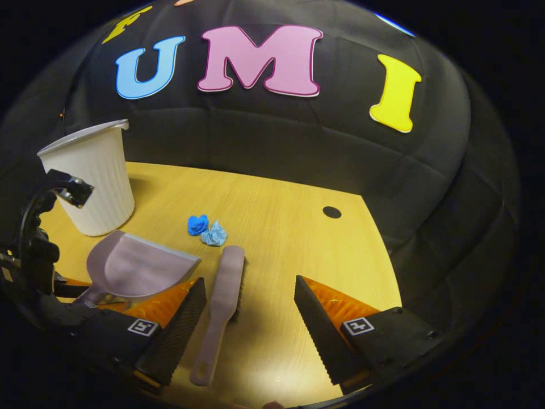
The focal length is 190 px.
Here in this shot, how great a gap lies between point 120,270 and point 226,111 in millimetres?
514

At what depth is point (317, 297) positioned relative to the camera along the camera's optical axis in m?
0.110

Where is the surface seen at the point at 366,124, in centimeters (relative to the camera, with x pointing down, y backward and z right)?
(-25.9, -43.0, 28.0)

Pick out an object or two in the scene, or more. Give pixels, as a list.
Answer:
- grey broom [224,290]
- dustpan [137,267]

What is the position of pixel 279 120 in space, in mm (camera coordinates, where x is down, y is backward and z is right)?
(-267, -464, 25)

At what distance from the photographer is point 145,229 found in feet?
1.032

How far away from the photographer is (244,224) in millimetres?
391

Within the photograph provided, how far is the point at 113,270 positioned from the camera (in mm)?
202

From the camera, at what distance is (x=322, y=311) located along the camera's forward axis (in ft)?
0.302

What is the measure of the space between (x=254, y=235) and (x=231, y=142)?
0.337 meters

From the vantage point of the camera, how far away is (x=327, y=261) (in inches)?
13.06

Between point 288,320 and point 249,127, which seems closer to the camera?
point 288,320

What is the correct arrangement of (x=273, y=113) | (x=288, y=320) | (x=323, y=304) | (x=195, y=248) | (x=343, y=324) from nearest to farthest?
(x=343, y=324)
(x=323, y=304)
(x=288, y=320)
(x=195, y=248)
(x=273, y=113)

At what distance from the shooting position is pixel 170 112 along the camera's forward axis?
17.76 inches

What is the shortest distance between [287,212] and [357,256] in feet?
0.679

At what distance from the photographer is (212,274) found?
26.6 centimetres

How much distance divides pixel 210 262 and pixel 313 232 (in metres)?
0.233

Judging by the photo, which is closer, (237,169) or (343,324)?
(343,324)
